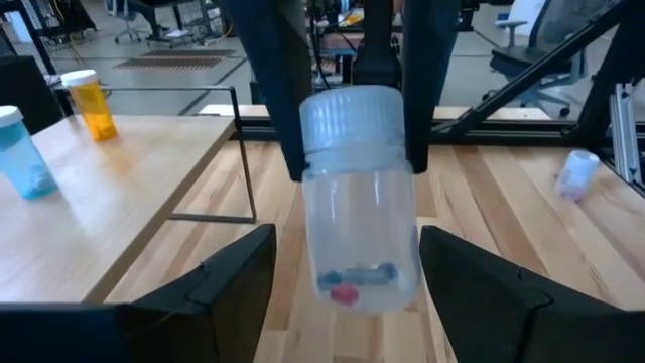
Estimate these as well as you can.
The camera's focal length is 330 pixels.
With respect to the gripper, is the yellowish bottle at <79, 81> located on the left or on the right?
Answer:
Should be left.
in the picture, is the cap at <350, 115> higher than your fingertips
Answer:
Yes.
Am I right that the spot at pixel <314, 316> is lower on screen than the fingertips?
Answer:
Yes.
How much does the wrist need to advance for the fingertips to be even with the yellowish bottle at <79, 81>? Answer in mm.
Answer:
Something like 197 millimetres.
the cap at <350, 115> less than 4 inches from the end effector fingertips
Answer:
yes
